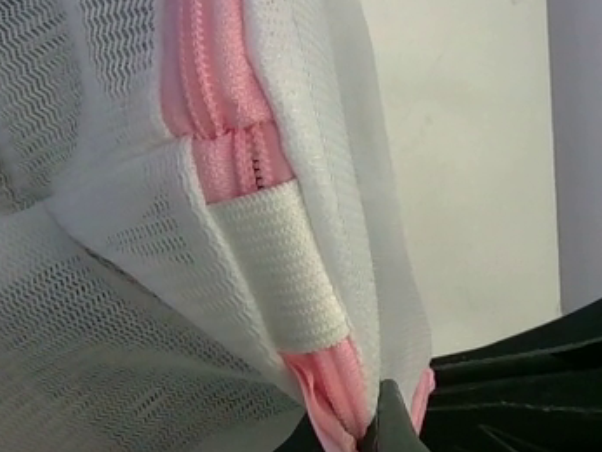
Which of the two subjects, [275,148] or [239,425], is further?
[239,425]

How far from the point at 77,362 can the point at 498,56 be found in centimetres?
51.2

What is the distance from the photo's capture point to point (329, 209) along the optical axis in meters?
0.109

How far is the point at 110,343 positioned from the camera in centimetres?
14.2

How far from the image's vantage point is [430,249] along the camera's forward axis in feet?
1.561

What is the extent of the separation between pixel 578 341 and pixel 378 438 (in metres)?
0.124

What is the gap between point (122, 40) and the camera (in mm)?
118

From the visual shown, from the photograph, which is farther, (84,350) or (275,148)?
(84,350)

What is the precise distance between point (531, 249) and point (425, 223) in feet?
0.660

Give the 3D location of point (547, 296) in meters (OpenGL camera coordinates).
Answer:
(0.245, -0.070, -0.647)

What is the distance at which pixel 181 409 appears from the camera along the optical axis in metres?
0.151

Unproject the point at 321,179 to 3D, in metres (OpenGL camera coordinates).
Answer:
(0.003, 0.007, -0.108)

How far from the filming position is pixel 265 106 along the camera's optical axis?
107 mm

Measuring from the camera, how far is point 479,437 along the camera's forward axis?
0.649 feet

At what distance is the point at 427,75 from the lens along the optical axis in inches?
18.92

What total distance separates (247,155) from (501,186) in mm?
500

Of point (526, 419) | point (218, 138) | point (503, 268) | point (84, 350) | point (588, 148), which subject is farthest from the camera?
point (588, 148)

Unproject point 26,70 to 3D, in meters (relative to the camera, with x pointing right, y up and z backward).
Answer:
(-0.050, 0.029, -0.138)

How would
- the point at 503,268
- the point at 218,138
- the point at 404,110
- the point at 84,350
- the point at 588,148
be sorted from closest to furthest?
the point at 218,138
the point at 84,350
the point at 404,110
the point at 503,268
the point at 588,148

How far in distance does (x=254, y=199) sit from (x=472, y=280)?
44.5 centimetres

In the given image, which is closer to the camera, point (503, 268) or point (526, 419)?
point (526, 419)

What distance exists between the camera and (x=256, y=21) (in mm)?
107

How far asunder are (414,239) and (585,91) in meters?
0.354
